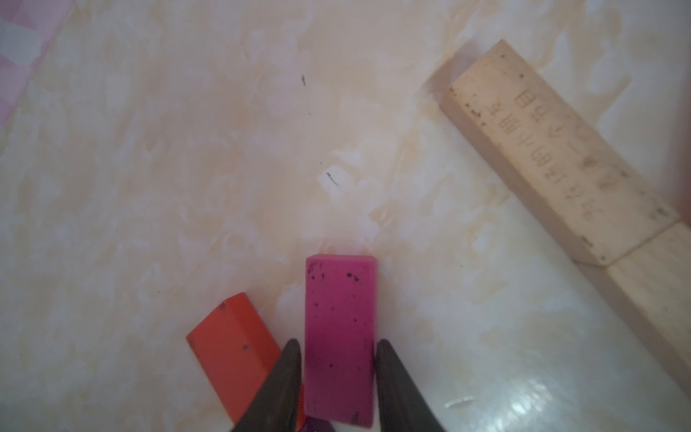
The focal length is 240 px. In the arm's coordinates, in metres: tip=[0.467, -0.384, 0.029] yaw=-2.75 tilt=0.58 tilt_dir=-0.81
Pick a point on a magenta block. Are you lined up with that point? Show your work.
Magenta block: at (338, 299)
Where the gripper would land: (339, 349)
Gap right in the picture ≈ 0.000 m
Gap up in the picture ≈ 0.018 m
Picture right, in the arm's axes = (cos(yaw), sin(yaw)) = (cos(-2.75), sin(-2.75)) = (-0.924, -0.382)
Picture up, in the arm's axes = (-sin(yaw), cos(yaw)) = (0.382, -0.924)
Move = gap right · picture right + gap up · picture up = 0.000 · (-0.924, -0.382) + 0.018 · (0.382, -0.924) = (0.007, -0.017) m
New position = tip + move = (0.467, -0.384) + (0.007, -0.017) = (0.474, -0.401) m
Length of the move = √(0.007² + (-0.017)²) = 0.018 m
Lined up (within 0.02 m)? 0.018 < 0.02, so yes
